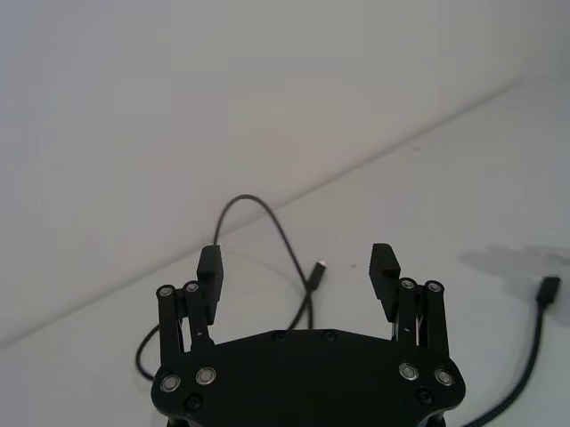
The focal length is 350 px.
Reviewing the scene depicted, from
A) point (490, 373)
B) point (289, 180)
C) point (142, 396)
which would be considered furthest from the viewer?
point (289, 180)

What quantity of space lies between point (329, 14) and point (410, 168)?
257mm

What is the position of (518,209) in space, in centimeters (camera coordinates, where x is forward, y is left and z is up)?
(40.8, -27.6, 0.6)

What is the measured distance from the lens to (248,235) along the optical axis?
50.6 centimetres

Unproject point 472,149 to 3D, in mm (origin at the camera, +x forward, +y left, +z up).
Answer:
(553, -299, 104)

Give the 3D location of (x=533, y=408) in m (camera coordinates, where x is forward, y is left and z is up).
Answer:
(0.240, -0.172, -0.134)

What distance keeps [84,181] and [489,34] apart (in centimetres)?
69.1

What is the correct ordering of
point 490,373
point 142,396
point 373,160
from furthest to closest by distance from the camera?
point 373,160, point 142,396, point 490,373

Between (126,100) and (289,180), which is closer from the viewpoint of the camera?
(126,100)

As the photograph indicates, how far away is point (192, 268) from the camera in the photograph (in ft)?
1.506

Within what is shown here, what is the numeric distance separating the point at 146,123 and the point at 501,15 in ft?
2.088

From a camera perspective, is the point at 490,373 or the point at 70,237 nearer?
the point at 490,373

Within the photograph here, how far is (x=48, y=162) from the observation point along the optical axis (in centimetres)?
33.9

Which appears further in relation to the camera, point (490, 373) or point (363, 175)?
point (363, 175)

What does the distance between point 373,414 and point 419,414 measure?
1.2 cm

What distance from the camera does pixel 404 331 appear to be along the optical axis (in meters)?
0.127

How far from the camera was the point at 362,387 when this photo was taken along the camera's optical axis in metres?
0.099

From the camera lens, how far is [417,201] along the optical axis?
48.7 centimetres

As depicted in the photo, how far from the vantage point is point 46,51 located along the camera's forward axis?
31.0 centimetres

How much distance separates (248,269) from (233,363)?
1.131 feet

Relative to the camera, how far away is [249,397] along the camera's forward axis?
0.098 m

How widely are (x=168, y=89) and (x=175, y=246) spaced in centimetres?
19.4

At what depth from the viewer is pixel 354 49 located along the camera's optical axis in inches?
19.93
